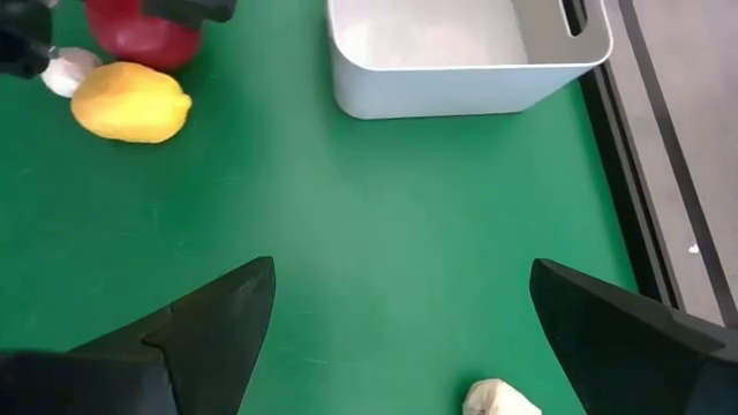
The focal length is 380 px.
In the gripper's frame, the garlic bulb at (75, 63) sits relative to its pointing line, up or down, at 6.0 centimetres up.
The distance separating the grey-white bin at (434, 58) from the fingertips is 26.7 centimetres.
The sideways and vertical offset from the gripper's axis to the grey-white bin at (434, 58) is 4.6 centimetres right and 6.5 centimetres up.
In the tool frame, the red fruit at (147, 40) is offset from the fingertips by 15.5 centimetres left, 7.4 centimetres up and 16.7 centimetres forward.
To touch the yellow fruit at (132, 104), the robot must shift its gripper 16.0 centimetres left, 3.6 centimetres up and 14.6 centimetres forward.
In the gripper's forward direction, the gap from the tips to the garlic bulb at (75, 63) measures 17.8 centimetres.
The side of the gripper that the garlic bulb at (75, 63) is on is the left.
